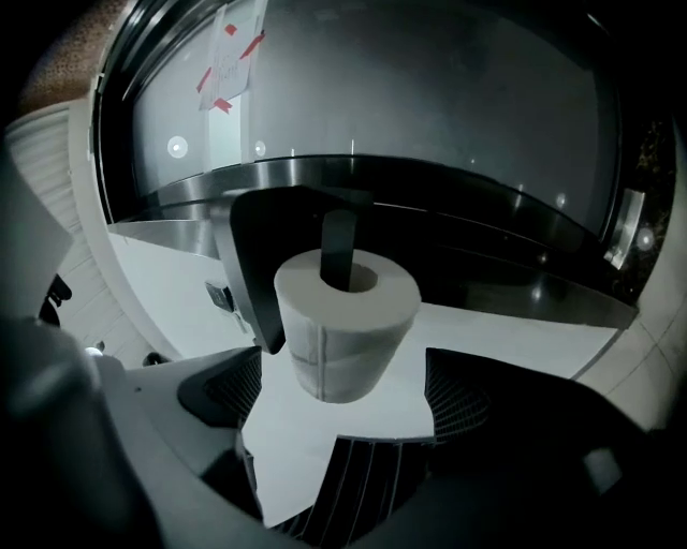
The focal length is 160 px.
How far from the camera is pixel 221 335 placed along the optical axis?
569mm

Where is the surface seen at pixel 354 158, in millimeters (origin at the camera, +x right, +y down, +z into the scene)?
(23, -241, 299)

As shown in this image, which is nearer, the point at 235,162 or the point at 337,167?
the point at 337,167

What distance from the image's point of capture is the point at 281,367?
0.512m

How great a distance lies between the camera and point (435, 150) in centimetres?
26.1

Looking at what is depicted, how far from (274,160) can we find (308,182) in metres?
0.128

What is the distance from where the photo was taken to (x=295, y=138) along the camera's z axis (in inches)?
12.29

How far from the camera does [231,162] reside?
373 mm

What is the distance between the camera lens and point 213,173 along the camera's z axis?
38.8 centimetres

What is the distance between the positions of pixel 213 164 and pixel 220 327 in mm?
594

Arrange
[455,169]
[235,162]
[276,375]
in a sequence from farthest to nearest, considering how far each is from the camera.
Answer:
1. [276,375]
2. [235,162]
3. [455,169]

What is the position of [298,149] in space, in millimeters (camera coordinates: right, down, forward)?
(-107, -294, 325)

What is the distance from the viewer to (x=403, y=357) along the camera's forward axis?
1.277ft

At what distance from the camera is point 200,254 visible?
26.4cm

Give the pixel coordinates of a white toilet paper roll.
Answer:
(347, 322)

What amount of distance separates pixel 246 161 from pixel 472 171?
1.858 ft

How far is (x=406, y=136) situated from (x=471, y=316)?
415mm

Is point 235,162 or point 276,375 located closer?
point 235,162
